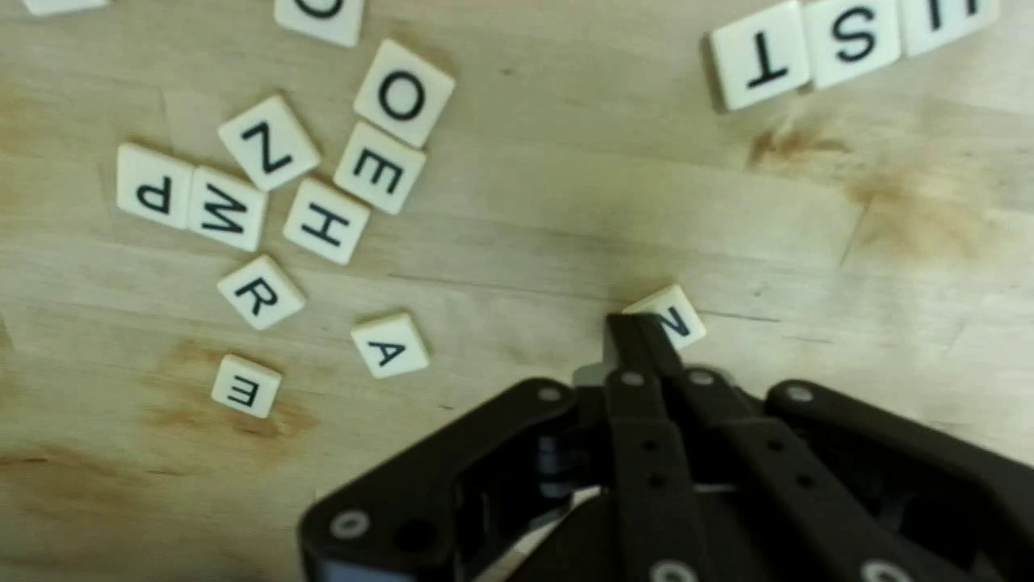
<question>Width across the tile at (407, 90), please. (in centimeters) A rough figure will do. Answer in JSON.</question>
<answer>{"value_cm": 2}</answer>
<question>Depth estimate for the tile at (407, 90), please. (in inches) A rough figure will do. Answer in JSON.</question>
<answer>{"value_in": 6}</answer>
